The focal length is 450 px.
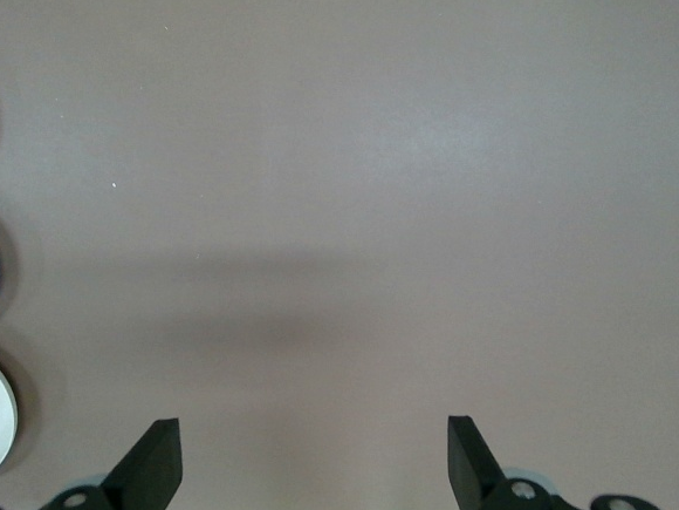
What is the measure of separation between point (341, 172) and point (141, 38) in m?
0.306

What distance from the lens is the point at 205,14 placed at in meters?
0.570

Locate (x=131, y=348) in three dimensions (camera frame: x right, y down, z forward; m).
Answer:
(-0.294, 0.133, 0.641)

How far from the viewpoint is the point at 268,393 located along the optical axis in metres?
0.642

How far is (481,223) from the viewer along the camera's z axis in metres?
0.594

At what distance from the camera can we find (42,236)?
2.037 ft

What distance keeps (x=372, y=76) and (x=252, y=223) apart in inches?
9.61

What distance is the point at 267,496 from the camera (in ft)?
2.188

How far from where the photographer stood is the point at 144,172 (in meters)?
0.603

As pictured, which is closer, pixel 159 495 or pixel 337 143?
pixel 159 495

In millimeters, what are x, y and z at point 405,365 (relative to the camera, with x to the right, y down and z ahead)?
(92, 153, 627)

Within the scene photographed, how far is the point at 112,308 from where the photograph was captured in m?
0.633

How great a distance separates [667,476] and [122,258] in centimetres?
82.9

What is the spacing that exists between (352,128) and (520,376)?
408mm

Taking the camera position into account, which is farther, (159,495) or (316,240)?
(316,240)

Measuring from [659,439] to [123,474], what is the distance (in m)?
0.750

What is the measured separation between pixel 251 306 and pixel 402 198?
251 millimetres

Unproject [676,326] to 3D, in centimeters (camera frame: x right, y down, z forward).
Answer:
(45.7, 9.7, 60.2)

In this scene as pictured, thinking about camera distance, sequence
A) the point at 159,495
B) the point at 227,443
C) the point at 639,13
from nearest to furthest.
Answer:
the point at 159,495 < the point at 639,13 < the point at 227,443

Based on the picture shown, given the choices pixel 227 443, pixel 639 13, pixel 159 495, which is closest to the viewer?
pixel 159 495

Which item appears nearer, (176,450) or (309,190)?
(176,450)

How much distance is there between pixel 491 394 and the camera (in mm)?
628

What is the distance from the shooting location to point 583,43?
55.5cm
